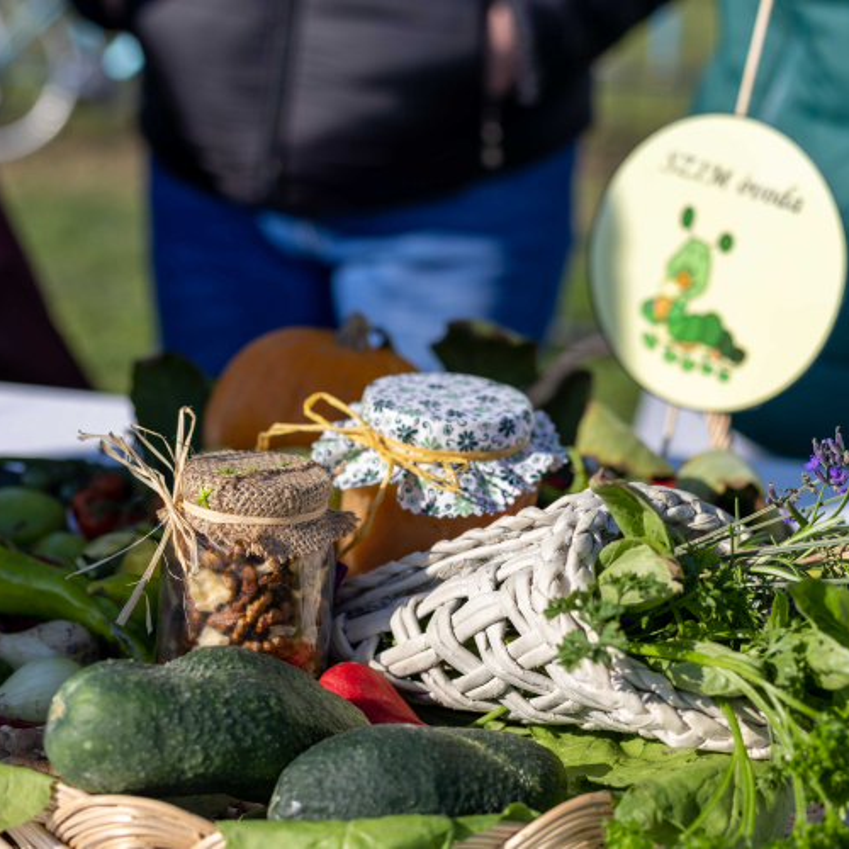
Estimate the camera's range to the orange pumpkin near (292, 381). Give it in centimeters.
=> Looks like 89.1 cm.
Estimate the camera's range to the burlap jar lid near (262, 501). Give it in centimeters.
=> Looks like 67.3 cm.
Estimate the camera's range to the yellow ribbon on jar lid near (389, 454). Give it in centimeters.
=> Looks like 75.9 cm.
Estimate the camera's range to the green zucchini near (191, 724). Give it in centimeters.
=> Looks like 60.7 cm.
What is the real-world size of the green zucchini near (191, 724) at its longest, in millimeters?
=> Approximately 135 mm.
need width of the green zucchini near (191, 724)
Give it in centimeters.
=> Something like 5.8 cm.
